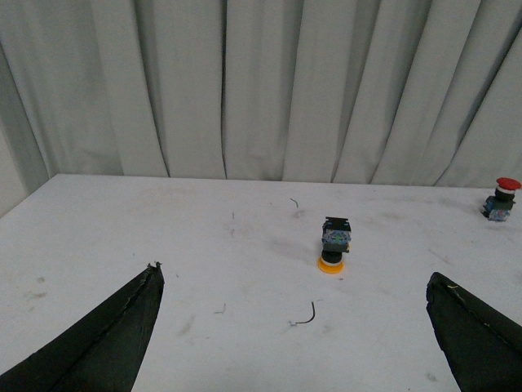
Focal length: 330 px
the yellow cap at <327, 269> left/right from fingers (meters; use signs: + is left): -0.09
jaw tips to the yellow cap at <327, 269> forward along the tool axis (meters): 0.28
EE vertical move in image to aim at the yellow cap at <327, 269>: down
